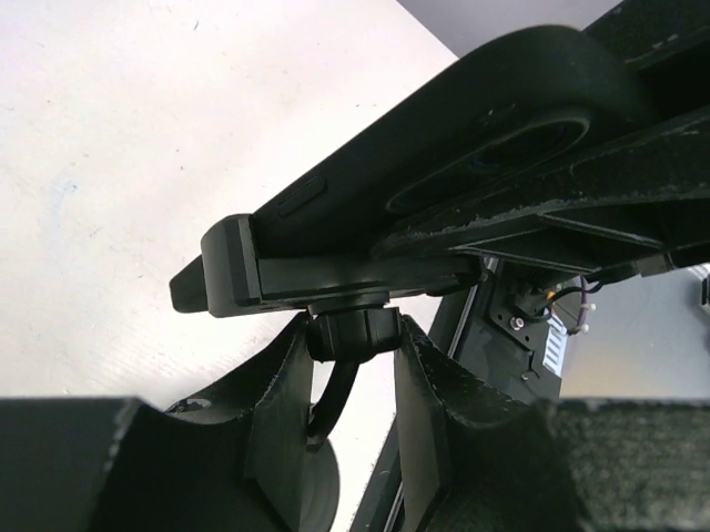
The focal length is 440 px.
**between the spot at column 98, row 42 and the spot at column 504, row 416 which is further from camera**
The spot at column 98, row 42.

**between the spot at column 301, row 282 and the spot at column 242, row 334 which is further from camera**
The spot at column 242, row 334.

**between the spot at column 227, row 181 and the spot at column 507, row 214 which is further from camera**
The spot at column 227, row 181.

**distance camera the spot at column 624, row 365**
507 mm.

